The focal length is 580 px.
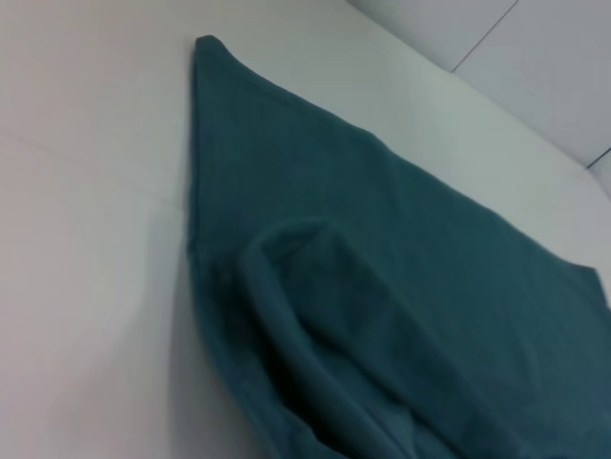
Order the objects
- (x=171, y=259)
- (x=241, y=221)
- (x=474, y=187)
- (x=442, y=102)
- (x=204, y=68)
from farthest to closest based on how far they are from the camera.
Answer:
1. (x=442, y=102)
2. (x=474, y=187)
3. (x=204, y=68)
4. (x=241, y=221)
5. (x=171, y=259)

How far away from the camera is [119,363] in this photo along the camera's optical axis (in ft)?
0.776

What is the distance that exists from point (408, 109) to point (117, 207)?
452 millimetres

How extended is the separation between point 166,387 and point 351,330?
0.412 feet

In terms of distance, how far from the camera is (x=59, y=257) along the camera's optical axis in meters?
0.251

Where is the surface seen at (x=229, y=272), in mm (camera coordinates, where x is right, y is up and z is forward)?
(-36, -20, 306)

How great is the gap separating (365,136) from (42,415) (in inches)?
15.26

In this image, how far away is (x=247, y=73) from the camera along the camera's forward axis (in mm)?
464

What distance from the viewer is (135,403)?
0.230m

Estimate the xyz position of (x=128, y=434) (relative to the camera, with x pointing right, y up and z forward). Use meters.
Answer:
(-0.064, -0.076, 0.220)

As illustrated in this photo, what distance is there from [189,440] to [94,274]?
8.2cm

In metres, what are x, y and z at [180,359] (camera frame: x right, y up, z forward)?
(-0.052, -0.055, 0.257)

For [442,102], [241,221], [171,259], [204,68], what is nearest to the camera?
[171,259]

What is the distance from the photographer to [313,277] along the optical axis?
34.4 cm

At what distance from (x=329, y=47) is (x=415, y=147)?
14.8cm

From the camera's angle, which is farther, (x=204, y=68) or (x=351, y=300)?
(x=204, y=68)

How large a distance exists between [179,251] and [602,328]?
474 mm

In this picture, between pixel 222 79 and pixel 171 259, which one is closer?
pixel 171 259

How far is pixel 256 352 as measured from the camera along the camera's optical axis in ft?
0.928

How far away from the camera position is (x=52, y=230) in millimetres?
258

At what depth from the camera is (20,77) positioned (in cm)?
30.8

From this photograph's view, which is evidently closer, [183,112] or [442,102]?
[183,112]

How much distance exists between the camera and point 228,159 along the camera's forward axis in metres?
0.375
